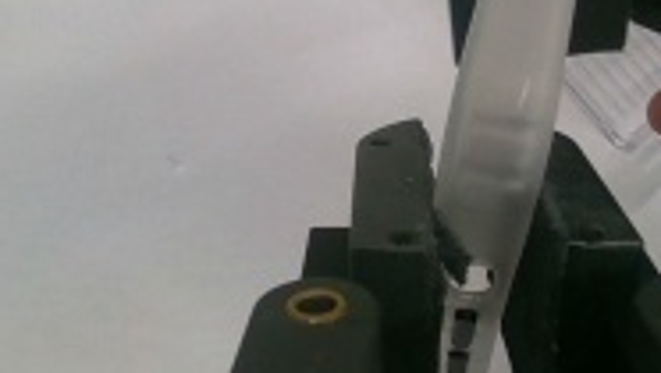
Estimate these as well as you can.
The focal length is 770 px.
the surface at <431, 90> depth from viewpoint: 31.0 cm
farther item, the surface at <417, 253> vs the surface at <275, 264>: the surface at <275, 264>
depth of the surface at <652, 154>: 33.5 cm
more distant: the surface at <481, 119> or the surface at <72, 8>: the surface at <72, 8>
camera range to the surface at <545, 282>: 8.1 cm
